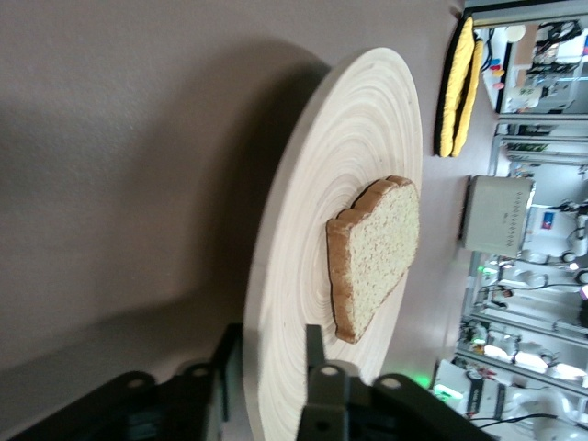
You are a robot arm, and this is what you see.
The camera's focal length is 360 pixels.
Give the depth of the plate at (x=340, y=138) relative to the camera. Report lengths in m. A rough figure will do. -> 0.23 m.
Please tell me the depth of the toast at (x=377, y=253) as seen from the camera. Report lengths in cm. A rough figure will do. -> 31 cm.
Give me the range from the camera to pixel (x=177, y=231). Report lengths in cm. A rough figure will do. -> 17 cm.
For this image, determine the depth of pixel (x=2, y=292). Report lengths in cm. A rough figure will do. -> 11 cm.
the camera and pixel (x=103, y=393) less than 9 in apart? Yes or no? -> Yes.
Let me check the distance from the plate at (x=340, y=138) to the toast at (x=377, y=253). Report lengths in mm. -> 117 mm.
